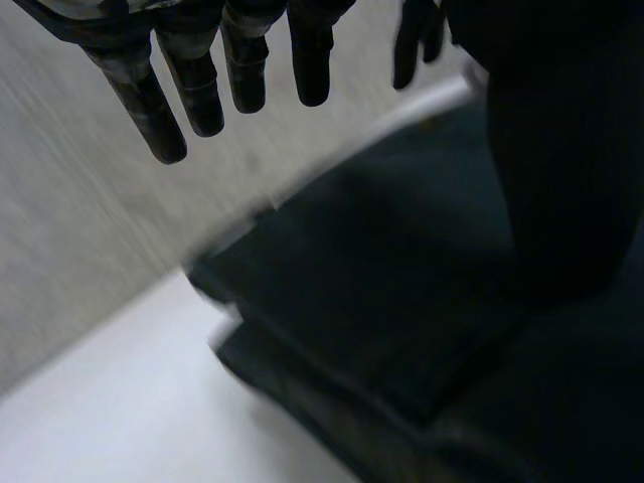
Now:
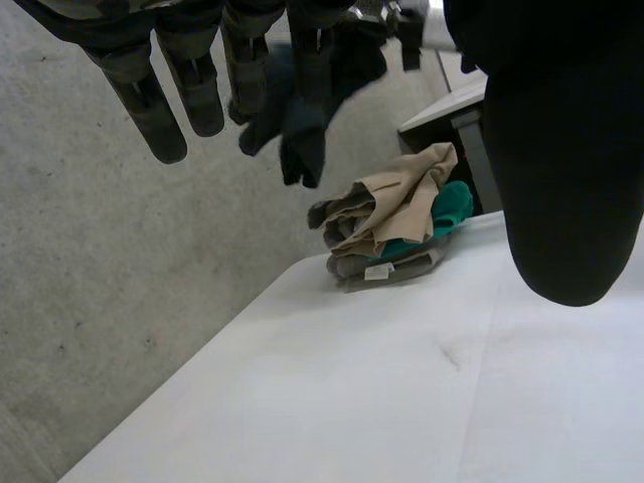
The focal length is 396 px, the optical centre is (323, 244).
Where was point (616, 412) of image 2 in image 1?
out of view
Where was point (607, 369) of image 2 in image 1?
out of view
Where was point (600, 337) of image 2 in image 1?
out of view
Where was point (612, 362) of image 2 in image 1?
out of view
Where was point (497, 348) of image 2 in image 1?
out of view
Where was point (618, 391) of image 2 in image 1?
out of view
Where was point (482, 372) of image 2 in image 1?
out of view
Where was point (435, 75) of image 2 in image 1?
out of view
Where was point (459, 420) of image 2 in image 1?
out of view
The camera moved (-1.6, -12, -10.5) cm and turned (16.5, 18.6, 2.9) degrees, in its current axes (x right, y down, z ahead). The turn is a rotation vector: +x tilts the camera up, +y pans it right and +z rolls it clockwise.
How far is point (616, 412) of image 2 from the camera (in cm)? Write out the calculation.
In image 1: out of view, so can't triangulate
Depth ≈ 29.0 cm
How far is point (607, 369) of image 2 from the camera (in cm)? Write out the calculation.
In image 1: out of view, so can't triangulate
Depth ≈ 32.7 cm
